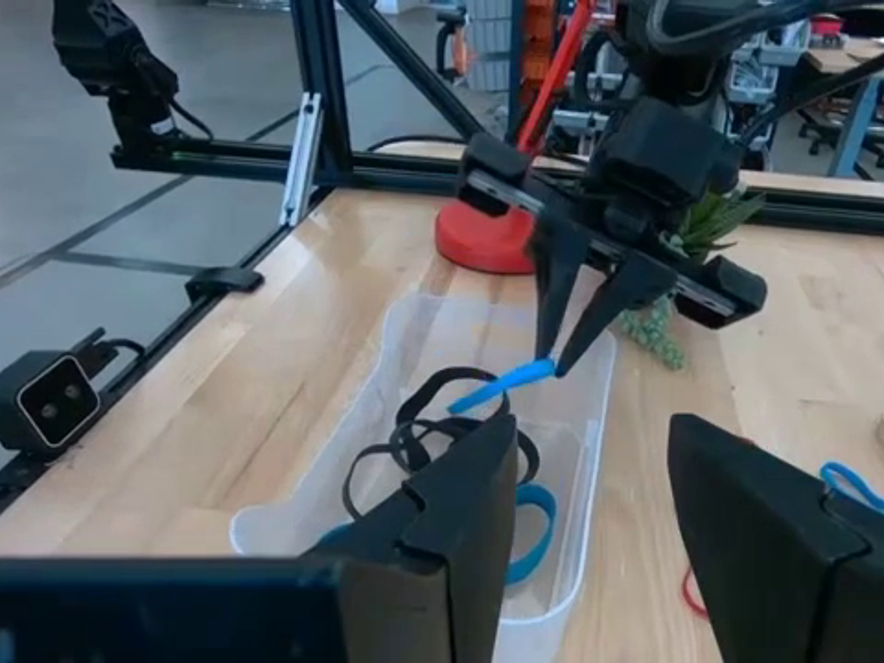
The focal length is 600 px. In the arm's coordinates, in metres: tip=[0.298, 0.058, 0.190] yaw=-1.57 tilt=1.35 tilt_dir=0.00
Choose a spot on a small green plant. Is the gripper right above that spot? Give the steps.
Small green plant: pixel (721, 212)
Spot straight below the gripper: below the picture
Offset right in the picture ≈ 0.140 m
Offset up in the picture ≈ 0.373 m
Picture right, in the arm's axes = (cos(yaw), sin(yaw)) = (cos(-1.57), sin(-1.57)) = (0.001, -1.000)
Picture up, in the arm's axes = (-sin(yaw), cos(yaw)) = (1.000, 0.001)
Move = offset right × picture right + offset up × picture up = 0.140 × (0.001, -1.000) + 0.373 × (1.000, 0.001) = (0.373, -0.140) m
Goal = tip + move = (0.298, 0.058) + (0.373, -0.140) = (0.671, -0.082) m
Distance to move = √(0.373² + (-0.140)²) = 0.398 m
Lined up (within 0.02 m)? 0.398 ≥ 0.02, so no
